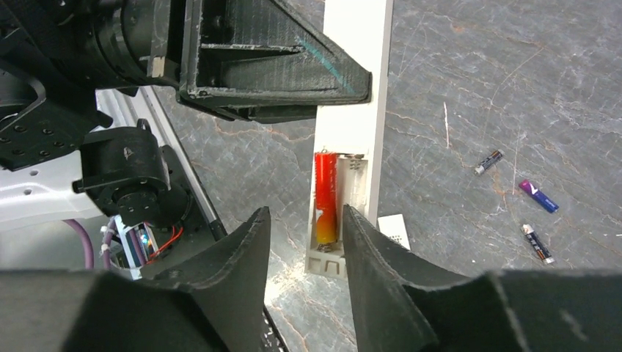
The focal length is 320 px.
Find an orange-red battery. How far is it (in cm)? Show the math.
Location: (327, 235)
Endpoints: (325, 152), (326, 243)
Apparent size = sqrt((326 - 325)^2 + (243 - 152)^2) = 91 px
True size: about 4.2 cm
Distance = focal length * true size / apparent size = 320 * 4.2 / 91 = 14.8 cm
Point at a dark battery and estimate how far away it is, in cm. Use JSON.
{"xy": [488, 161], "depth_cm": 37.3}
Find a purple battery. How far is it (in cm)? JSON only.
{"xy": [525, 185], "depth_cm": 35.4}
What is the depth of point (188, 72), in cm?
14.7
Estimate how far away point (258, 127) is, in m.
0.461
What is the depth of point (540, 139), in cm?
37.9
